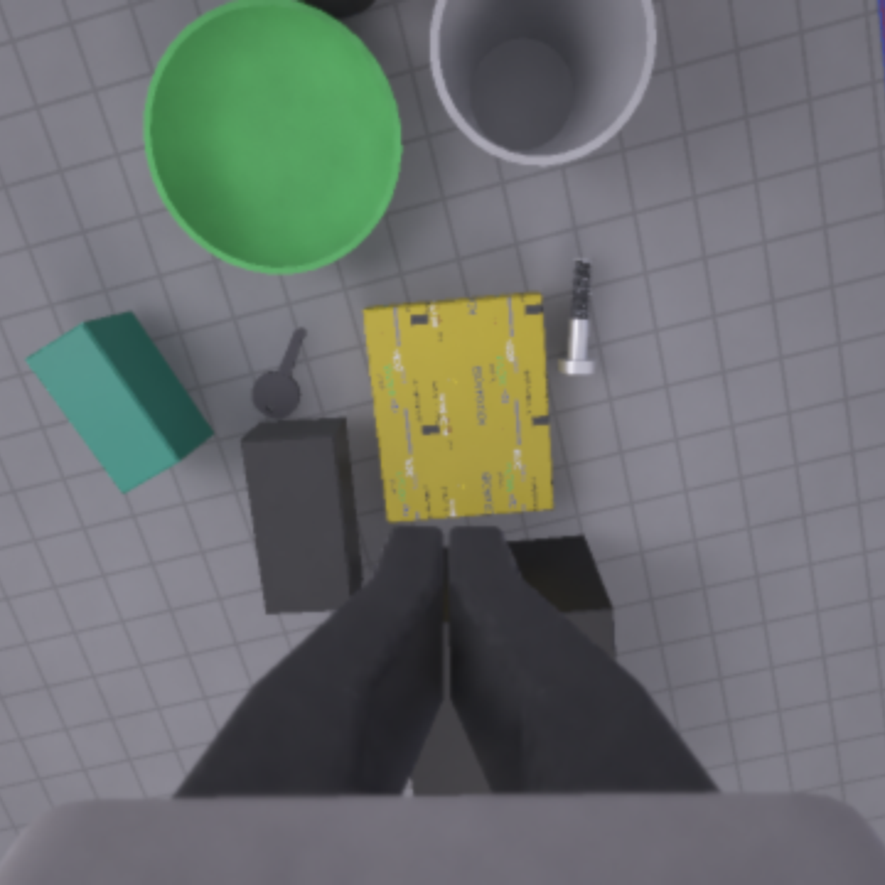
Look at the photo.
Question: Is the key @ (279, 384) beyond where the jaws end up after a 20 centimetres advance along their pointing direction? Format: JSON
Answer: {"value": true}

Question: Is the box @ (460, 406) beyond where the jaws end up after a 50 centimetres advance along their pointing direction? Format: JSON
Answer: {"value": false}

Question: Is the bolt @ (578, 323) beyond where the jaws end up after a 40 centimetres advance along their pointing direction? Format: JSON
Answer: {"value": false}

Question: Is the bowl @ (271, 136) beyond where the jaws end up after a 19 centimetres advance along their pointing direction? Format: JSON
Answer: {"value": true}

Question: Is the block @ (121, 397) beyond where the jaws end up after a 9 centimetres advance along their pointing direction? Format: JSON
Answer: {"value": true}

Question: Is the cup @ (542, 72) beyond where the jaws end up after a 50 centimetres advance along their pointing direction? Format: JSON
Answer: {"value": false}

